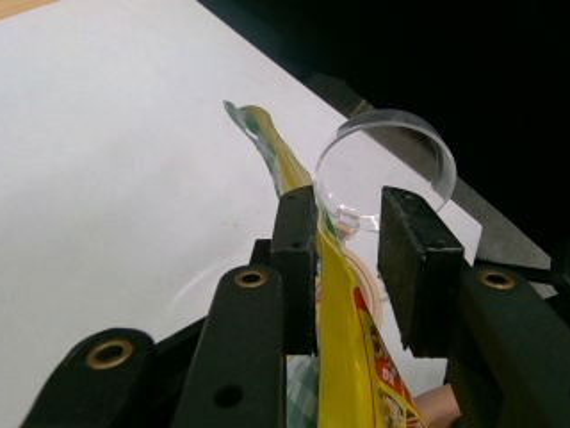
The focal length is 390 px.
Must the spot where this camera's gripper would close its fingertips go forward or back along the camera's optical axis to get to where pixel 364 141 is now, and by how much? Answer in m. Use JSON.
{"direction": "forward", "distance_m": 0.101}

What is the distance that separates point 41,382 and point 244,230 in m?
0.173

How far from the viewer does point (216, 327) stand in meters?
0.062

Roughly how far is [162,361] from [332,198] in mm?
176

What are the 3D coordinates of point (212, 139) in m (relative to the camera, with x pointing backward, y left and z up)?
(-0.373, 0.068, 0.071)

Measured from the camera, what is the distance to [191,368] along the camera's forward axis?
5.4cm

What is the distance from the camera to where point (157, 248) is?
0.992 ft

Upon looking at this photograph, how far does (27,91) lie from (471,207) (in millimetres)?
1551

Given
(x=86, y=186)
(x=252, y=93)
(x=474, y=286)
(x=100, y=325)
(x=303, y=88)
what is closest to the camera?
(x=474, y=286)

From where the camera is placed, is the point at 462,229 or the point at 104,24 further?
the point at 462,229

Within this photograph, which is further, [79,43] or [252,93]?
[252,93]

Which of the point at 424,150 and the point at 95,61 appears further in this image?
the point at 95,61

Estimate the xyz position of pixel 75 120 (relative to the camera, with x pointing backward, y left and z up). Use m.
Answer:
(-0.329, 0.173, 0.078)

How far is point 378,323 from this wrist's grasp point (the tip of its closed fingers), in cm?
25.7

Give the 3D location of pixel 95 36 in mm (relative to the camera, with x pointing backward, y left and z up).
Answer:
(-379, 181, 170)

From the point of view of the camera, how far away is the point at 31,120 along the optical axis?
314 millimetres

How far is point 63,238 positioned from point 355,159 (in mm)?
211

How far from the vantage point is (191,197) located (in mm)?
335

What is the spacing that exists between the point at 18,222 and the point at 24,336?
0.260 feet

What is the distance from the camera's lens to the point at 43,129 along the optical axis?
315 millimetres

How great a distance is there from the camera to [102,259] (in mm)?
284

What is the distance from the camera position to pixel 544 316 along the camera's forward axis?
6.0 centimetres

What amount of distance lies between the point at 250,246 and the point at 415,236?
0.260 metres

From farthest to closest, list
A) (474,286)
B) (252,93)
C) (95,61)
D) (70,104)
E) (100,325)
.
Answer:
(252,93) → (95,61) → (70,104) → (100,325) → (474,286)

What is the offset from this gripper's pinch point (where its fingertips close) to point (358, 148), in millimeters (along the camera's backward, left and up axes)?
(-104, -24, 43)

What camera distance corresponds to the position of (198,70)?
1.344 ft

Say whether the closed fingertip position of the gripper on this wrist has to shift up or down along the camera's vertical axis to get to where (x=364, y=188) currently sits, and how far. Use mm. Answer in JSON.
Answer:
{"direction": "up", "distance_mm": 22}
